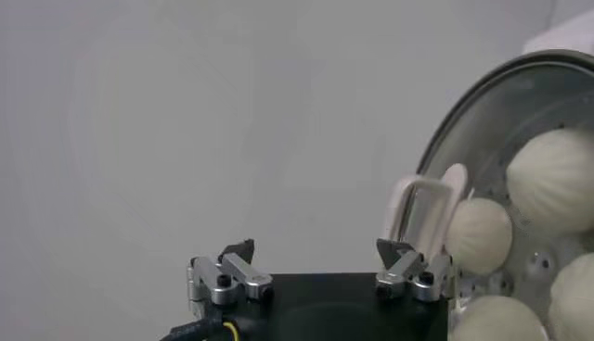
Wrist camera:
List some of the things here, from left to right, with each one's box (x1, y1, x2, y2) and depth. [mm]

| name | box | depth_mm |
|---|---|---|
| metal steamer tray | [400, 50, 594, 330] | 246 |
| white steamed bun | [446, 198, 512, 274] | 295 |
| white steamed bun | [451, 296, 548, 341] | 244 |
| white steamed bun | [507, 129, 594, 234] | 205 |

